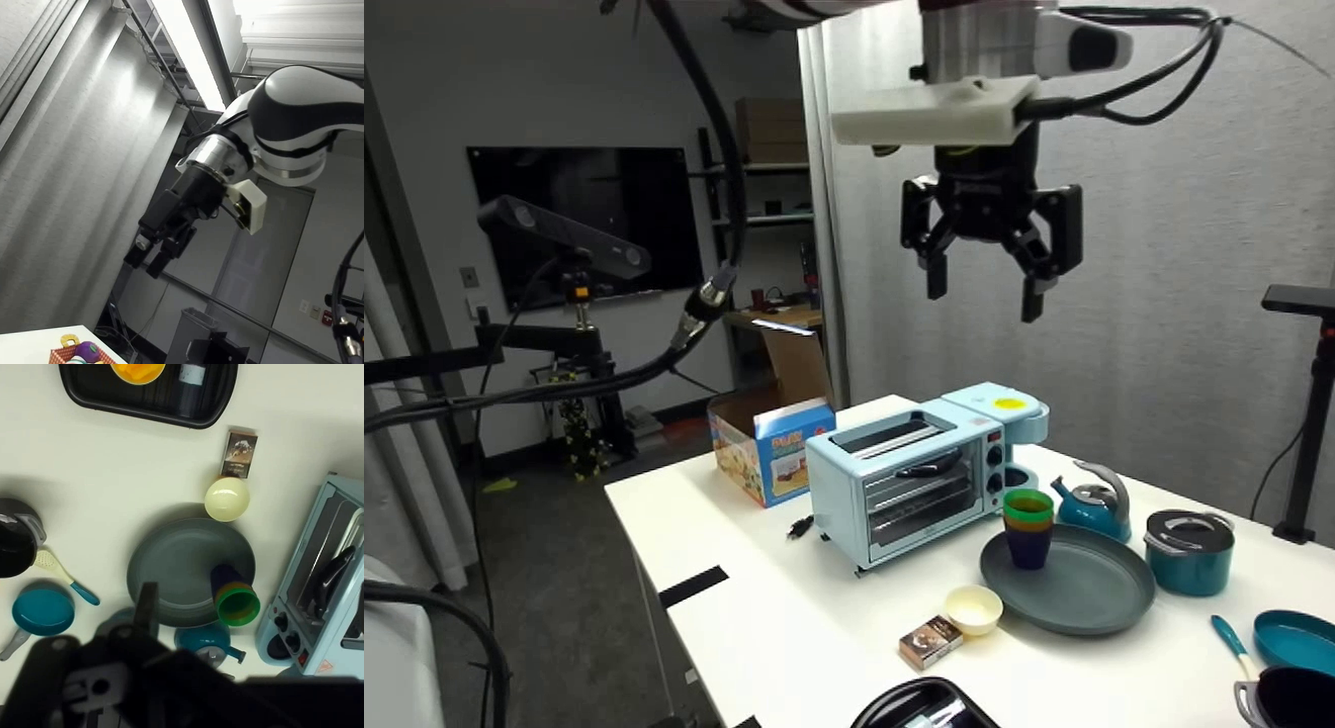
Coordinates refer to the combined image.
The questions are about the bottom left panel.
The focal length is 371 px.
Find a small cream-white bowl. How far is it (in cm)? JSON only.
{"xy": [227, 499], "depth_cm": 65.7}
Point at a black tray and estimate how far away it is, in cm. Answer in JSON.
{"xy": [142, 411], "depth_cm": 56.5}
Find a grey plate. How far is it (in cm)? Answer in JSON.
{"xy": [178, 566], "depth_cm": 73.0}
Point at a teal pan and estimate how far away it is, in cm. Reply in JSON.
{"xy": [43, 610], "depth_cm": 72.3}
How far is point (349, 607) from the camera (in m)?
0.580
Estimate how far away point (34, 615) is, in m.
0.725
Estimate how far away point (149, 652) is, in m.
0.103
